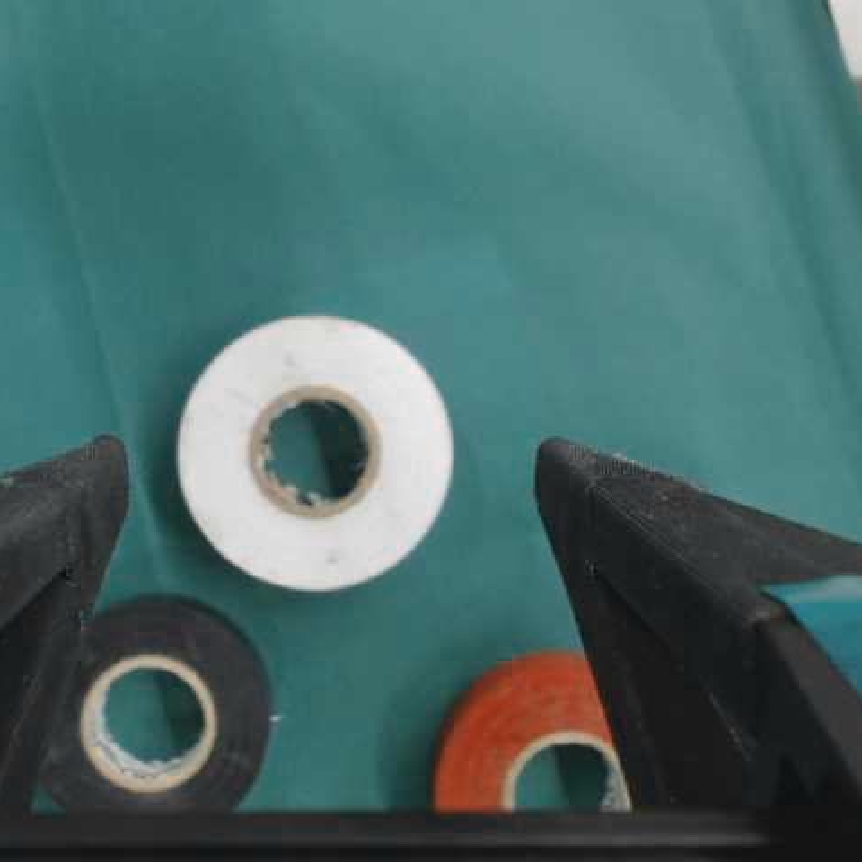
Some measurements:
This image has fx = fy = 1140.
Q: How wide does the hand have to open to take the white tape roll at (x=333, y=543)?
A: Maybe 7.7 centimetres.
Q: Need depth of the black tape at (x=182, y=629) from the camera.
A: 32.0 centimetres.
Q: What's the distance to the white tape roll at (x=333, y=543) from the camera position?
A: Around 31.9 centimetres.
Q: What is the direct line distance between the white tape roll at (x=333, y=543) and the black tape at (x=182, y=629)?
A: roughly 4.9 centimetres
